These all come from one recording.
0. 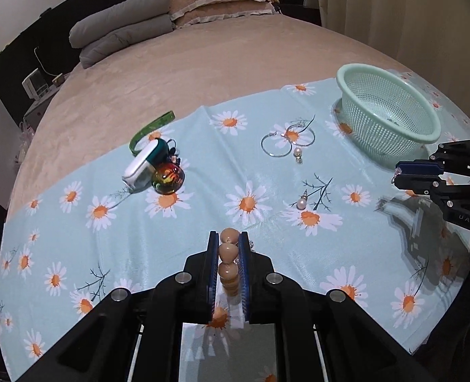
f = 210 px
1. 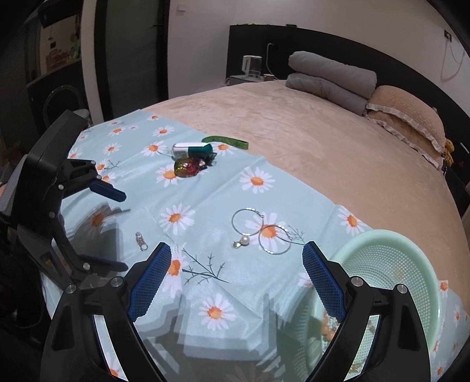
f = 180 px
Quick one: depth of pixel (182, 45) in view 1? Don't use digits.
One hundred twenty-nine centimetres
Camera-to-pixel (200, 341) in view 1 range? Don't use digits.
Fourteen centimetres
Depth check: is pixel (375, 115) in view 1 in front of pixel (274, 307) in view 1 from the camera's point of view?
No
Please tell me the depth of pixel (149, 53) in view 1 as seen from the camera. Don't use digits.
One hundred thirteen centimetres
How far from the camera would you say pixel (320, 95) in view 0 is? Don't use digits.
Thirty-five centimetres
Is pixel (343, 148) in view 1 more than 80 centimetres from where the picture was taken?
No
